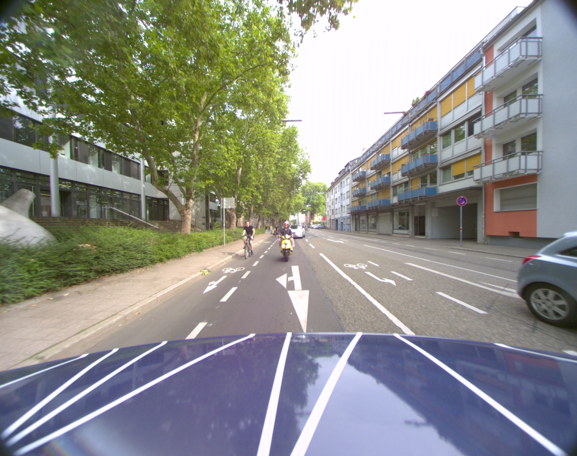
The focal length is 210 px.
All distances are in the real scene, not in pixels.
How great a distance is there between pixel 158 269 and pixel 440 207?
21850 millimetres

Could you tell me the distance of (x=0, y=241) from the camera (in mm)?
4045

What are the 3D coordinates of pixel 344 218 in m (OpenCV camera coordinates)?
(12.88, -2.12, 47.46)

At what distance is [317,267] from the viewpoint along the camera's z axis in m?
7.59

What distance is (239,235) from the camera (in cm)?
1991

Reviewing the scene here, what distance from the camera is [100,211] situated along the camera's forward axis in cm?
1990

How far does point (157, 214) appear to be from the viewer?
34.6 meters

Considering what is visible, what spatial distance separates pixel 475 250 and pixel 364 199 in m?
24.1

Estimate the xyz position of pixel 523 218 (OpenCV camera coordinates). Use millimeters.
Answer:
(12448, -475, 10905)

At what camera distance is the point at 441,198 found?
670 inches

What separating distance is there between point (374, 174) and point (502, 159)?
18.4 metres

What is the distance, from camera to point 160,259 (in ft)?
25.2

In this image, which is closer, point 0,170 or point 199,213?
point 0,170

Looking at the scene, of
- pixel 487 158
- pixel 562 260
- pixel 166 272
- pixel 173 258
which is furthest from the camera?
pixel 487 158

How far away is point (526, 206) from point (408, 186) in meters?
11.2

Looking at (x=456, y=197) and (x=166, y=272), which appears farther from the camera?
(x=456, y=197)

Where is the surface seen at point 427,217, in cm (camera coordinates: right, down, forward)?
(1265, -94, 1876)

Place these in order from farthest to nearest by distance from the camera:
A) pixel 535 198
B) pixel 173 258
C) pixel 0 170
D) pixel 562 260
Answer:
pixel 0 170, pixel 535 198, pixel 173 258, pixel 562 260

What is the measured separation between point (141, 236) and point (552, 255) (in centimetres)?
1047

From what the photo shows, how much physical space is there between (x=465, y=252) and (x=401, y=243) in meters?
5.25

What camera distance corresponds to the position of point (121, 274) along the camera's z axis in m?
6.04

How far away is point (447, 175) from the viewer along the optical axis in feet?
54.9

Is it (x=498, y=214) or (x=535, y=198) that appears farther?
(x=498, y=214)
